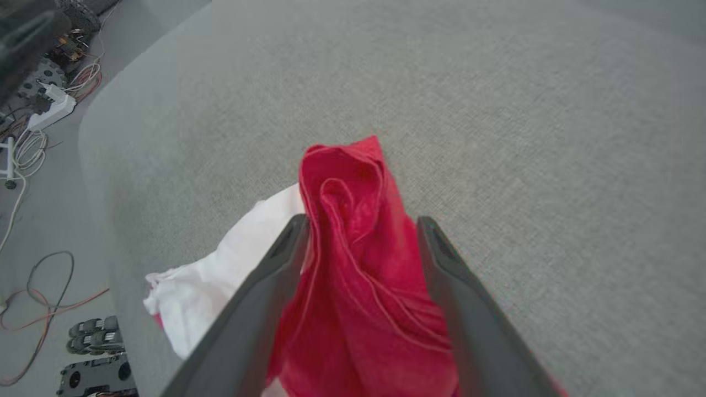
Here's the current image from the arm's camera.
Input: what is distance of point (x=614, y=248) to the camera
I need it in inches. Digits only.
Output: 5.1
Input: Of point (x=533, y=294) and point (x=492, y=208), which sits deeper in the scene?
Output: point (x=492, y=208)
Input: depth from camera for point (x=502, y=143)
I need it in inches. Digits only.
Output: 6.7
